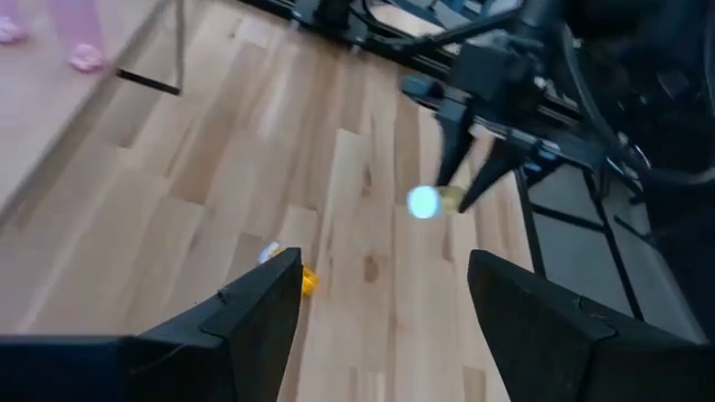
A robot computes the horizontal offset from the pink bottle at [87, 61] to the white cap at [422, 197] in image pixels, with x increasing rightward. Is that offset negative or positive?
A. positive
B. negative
A
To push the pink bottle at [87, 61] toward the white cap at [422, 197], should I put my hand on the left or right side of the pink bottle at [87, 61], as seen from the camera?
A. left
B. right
A
